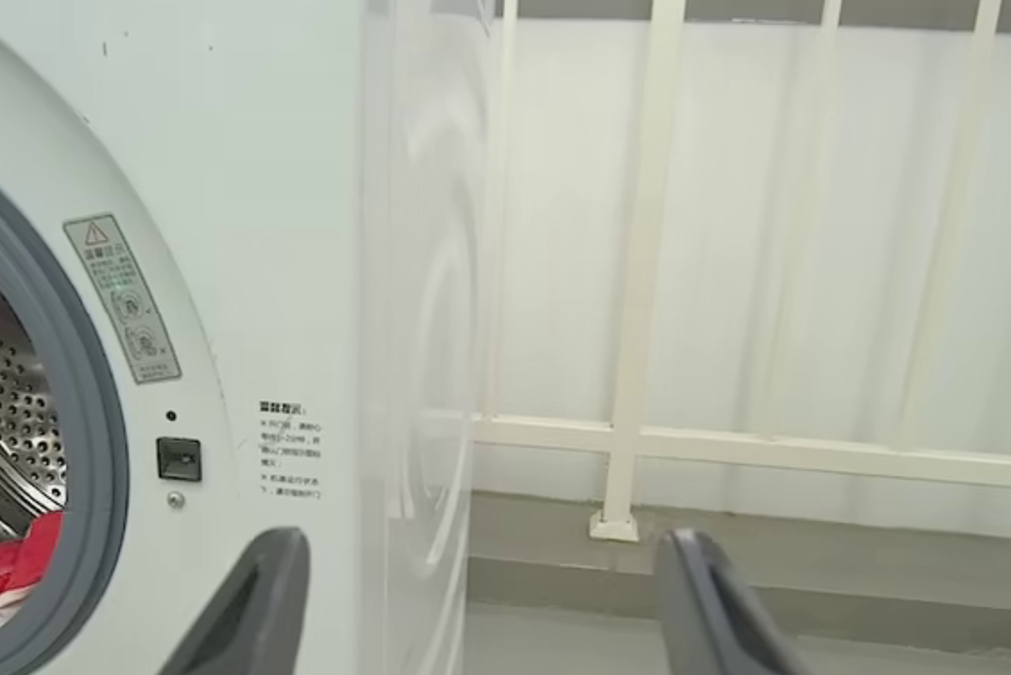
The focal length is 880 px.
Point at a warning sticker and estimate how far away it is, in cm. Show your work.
Pixel: (117, 276)
Edge pixels: (88, 218), (164, 381)
Span in the image = √((164 − 88)² + (381 − 218)²) = 180 px
Actual span ≈ 8.3 cm
Distance = focal length × actual span / span in the image = 880 × 8.3 / 180 = 40.6 cm
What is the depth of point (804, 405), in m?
1.32
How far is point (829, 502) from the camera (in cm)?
141.1
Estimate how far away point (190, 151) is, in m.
0.38
